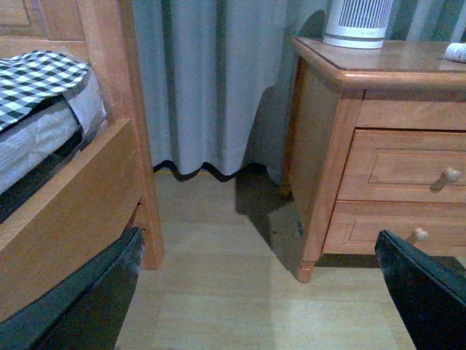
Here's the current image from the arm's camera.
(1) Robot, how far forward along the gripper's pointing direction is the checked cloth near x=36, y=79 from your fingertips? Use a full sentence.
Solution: Measured along the approach axis, the fingertips are short of the checked cloth near x=36, y=79 by 30.0 cm.
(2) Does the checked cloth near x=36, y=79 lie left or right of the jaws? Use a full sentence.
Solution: In the photo, the checked cloth near x=36, y=79 is found to the left of the gripper.
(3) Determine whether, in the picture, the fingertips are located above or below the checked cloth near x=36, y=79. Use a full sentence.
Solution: The fingertips appear below the checked cloth near x=36, y=79 in the picture.
